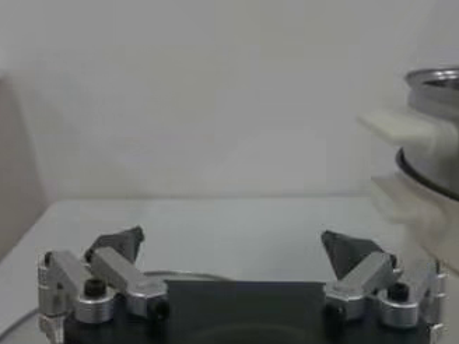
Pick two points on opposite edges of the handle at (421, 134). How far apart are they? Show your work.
Physical size ≈ 8.0 cm
Edges: (360, 116), (458, 145)
Size in the image = √((458 − 360)² + (145 − 116)²) = 102 px
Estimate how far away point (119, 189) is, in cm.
71.4
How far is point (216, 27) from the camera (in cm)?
65.9
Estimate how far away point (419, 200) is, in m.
0.349
